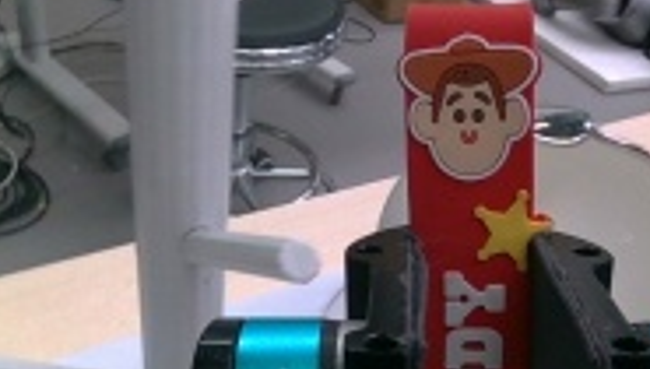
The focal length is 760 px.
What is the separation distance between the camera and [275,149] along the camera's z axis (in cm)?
167.1

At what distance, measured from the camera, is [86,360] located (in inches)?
12.15

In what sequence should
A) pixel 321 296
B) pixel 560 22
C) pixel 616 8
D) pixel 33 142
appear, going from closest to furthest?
1. pixel 321 296
2. pixel 33 142
3. pixel 616 8
4. pixel 560 22

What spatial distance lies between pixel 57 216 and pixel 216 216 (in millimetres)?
1344

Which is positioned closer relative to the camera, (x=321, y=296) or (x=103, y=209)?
(x=321, y=296)

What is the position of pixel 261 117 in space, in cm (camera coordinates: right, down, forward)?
(-14.0, -14.9, 179.4)

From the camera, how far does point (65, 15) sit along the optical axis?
210.3cm

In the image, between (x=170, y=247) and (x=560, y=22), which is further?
(x=560, y=22)

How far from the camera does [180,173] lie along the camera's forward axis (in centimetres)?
15.4

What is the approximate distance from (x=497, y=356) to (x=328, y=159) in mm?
1577

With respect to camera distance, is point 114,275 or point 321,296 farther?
point 114,275

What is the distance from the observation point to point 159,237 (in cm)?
16.3

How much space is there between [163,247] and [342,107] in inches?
69.00

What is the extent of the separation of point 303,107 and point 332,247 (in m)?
1.48

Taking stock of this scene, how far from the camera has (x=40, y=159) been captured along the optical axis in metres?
1.57

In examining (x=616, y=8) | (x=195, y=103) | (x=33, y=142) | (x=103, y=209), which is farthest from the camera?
(x=616, y=8)

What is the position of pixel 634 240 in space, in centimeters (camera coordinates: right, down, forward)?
(12.5, 2.3, 29.7)

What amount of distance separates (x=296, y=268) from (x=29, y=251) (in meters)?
1.28

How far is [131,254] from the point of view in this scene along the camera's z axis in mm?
387

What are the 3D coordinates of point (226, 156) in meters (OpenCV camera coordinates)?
(-0.020, -0.005, 0.159)

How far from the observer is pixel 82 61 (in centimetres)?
191.3

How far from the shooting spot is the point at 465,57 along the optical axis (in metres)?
0.09

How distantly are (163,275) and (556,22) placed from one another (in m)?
2.52
